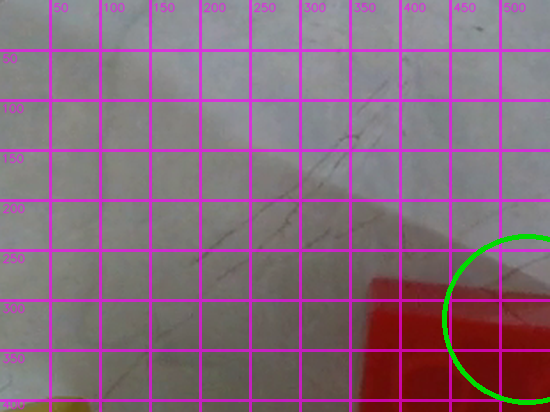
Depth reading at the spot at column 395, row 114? 9.9 centimeters
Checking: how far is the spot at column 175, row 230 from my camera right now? 10.5 centimeters
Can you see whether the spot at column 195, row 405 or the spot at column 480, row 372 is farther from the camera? The spot at column 195, row 405
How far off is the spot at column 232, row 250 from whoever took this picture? 10.4 centimeters
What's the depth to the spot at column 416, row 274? 10.1 centimeters
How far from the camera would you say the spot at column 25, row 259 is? 10.9 centimeters
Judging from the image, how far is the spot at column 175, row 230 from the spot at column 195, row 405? 2.7 centimeters
